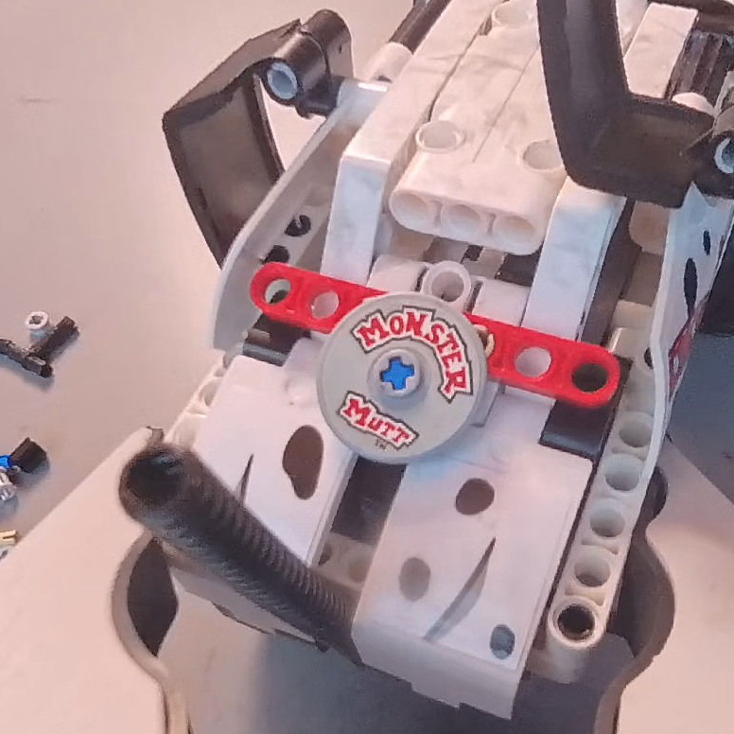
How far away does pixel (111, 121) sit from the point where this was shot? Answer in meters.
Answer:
The distance between the lens and pixel (111, 121) is 0.323 meters.
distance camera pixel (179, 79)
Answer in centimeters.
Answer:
Looking through the camera, pixel (179, 79) is about 33.3 centimeters away.
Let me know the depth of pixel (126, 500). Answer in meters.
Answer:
Pixel (126, 500) has a depth from the camera of 0.076 meters.
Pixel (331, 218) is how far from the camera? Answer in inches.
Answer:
From where the picture was taken, pixel (331, 218) is about 4.7 inches away.
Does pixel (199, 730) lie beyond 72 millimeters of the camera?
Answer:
yes
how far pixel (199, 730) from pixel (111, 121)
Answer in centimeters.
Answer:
The distance separating pixel (199, 730) and pixel (111, 121) is roughly 23.8 centimeters.
